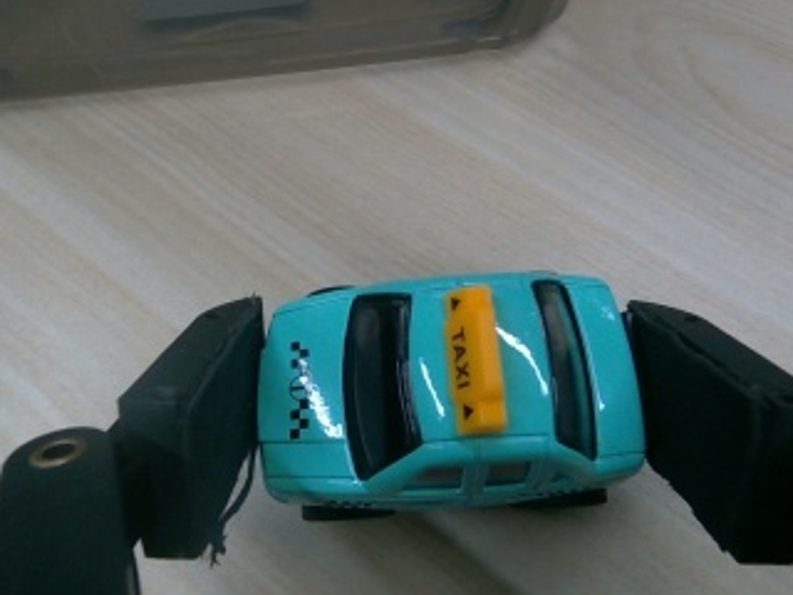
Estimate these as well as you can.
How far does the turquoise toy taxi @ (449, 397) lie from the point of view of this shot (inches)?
I'd say 2.9 inches.
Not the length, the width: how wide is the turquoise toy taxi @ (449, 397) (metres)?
Maybe 0.033 metres.
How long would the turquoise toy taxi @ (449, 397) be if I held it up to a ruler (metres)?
Roughly 0.055 metres at its longest.
